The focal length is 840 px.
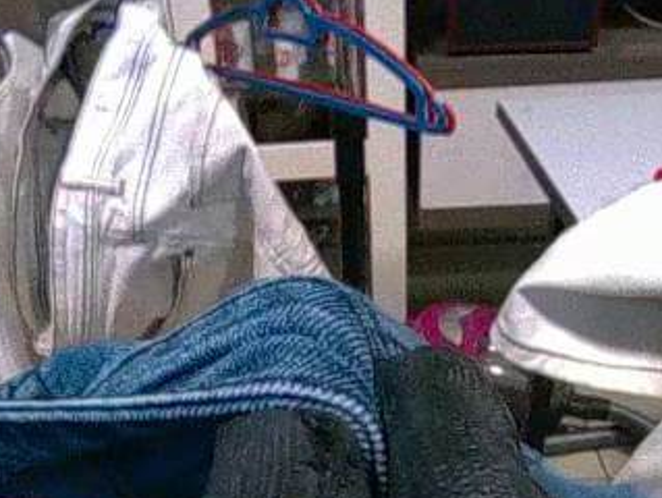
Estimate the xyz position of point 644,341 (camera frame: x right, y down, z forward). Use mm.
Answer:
(154, 46, 413)

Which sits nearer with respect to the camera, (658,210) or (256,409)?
(256,409)

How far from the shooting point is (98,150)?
62.7cm

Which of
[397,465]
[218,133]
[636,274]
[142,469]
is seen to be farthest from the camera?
[218,133]

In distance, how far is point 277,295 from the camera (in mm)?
103

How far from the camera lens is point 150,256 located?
0.64 m

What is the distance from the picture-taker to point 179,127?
622mm

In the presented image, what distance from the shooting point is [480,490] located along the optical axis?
0.07 meters

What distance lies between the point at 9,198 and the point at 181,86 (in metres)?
0.20

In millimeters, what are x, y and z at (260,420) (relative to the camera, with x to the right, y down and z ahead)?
(-7, 16, 79)

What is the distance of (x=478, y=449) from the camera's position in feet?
0.23

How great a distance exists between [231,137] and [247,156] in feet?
0.06

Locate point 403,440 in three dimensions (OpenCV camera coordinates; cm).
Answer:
(0.7, 1.7, 7.4)

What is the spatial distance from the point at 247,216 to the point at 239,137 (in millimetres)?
69

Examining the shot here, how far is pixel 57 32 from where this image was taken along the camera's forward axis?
27.81 inches

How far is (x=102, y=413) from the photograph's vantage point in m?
0.10

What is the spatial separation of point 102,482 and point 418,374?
56 mm

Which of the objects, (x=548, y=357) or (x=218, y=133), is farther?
(x=218, y=133)

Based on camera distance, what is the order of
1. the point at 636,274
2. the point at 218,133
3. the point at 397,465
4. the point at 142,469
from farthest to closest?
the point at 218,133 → the point at 636,274 → the point at 142,469 → the point at 397,465

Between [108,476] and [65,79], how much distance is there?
654mm

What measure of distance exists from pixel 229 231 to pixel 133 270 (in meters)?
0.08

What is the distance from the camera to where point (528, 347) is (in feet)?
1.40

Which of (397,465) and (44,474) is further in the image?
(44,474)
